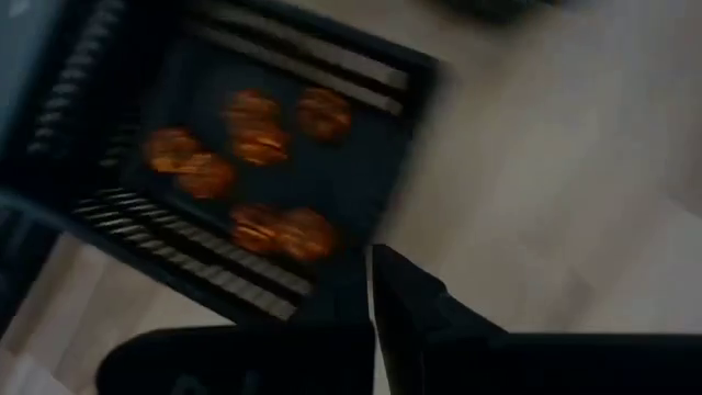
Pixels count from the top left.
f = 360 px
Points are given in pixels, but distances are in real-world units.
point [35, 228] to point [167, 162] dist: 80 millimeters.
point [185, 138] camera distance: 174 millimeters.
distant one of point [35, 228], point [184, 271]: Point [35, 228].
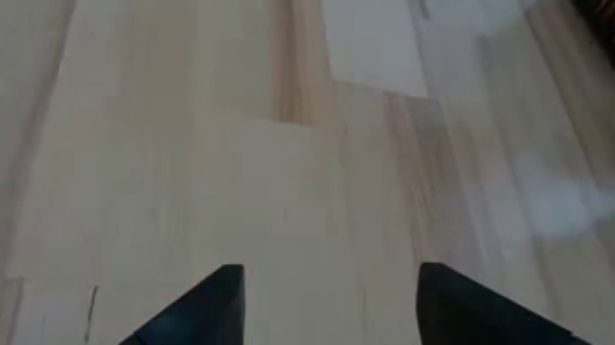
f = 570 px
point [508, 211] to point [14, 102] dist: 165 millimeters.
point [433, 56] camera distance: 243 millimeters.
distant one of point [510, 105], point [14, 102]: Point [510, 105].
